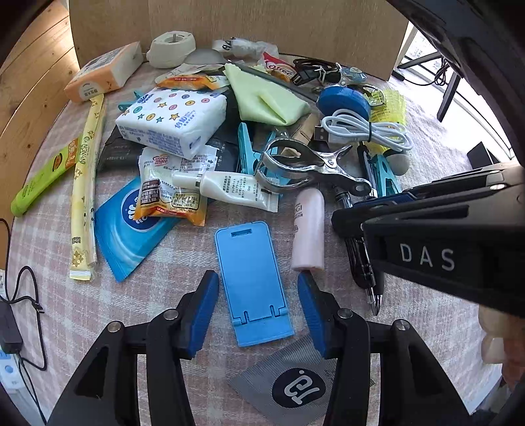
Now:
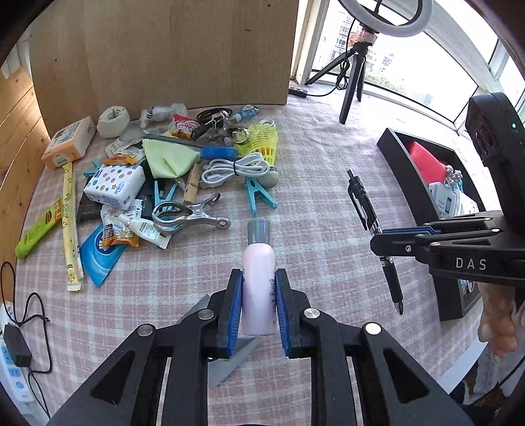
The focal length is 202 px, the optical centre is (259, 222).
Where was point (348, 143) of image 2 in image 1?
[448, 145]
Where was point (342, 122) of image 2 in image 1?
[439, 120]
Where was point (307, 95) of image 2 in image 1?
[404, 79]
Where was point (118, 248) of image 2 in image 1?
[165, 222]
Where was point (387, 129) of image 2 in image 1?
[481, 143]
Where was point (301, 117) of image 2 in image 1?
[405, 101]
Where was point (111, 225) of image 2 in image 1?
[156, 182]
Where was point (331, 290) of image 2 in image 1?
[436, 316]
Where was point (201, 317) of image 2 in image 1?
on the gripper
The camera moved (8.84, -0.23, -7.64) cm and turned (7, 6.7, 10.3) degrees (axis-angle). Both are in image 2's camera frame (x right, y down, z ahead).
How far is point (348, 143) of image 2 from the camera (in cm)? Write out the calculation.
Match in image 1: (448, 145)
Lens distortion: too large to triangulate
Depth ≈ 31.6 cm
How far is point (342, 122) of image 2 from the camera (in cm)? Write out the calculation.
Match in image 1: (439, 120)
Lens distortion: too large to triangulate
Depth ≈ 34.2 cm
